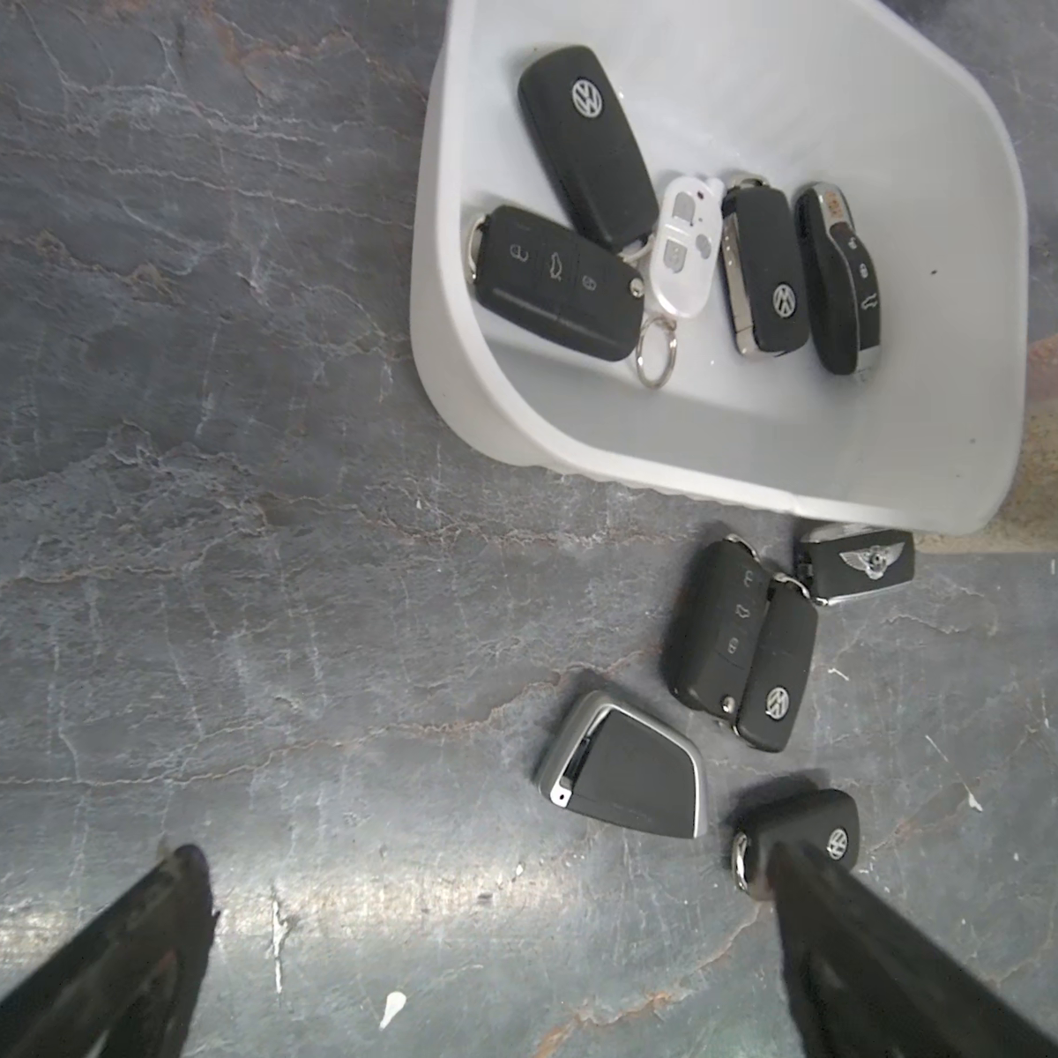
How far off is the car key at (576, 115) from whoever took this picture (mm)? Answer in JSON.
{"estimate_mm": 203}
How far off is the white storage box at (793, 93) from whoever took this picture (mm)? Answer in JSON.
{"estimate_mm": 228}
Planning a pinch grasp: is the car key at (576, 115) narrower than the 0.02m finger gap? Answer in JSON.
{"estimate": false}
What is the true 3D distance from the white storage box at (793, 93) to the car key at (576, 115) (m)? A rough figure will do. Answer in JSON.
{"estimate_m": 0.09}
